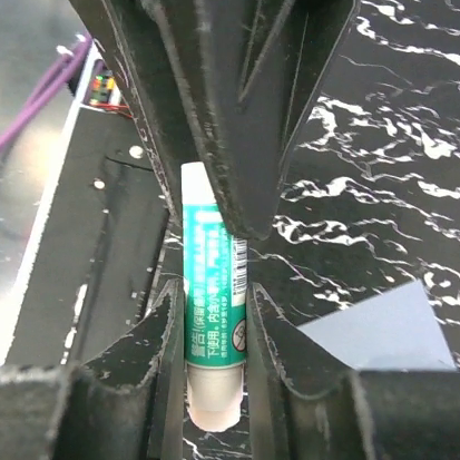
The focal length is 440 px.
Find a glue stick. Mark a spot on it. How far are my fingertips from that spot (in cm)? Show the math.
Where the fingertips would meet: pixel (217, 292), depth ~ 14.9 cm
Glue stick: pixel (214, 255), depth ~ 12.3 cm
Ahead = object depth - fingertip depth = 12.3 - 14.9 = -2.6 cm
Right of the fingertips ~ -0.1 cm
Down from the fingertips ~ -1.4 cm
Straight-line distance = sqrt(ahead**2 + right**2 + down**2) = sqrt((-2.6)**2 + (-0.1)**2 + (-1.4)**2) = 3.0 cm
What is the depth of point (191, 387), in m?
0.090
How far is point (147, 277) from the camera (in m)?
0.466
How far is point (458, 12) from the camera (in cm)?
56.2
